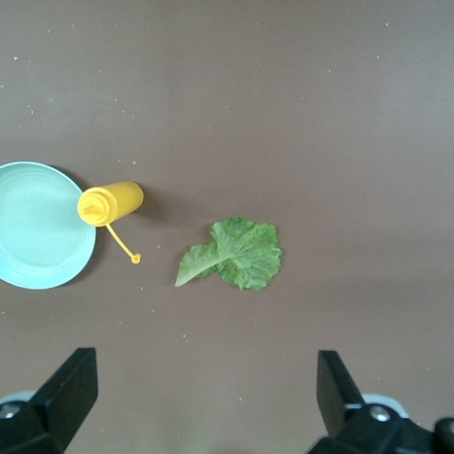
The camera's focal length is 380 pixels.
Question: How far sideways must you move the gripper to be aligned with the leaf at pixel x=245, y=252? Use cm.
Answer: Right 2.9 cm.

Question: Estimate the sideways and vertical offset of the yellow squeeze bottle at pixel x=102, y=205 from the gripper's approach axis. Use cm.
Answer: Left 14.1 cm, up 4.7 cm.

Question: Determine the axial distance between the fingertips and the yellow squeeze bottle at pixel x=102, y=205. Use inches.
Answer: 11.1 in.

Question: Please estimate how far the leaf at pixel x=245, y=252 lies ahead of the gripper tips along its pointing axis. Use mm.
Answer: 419 mm.

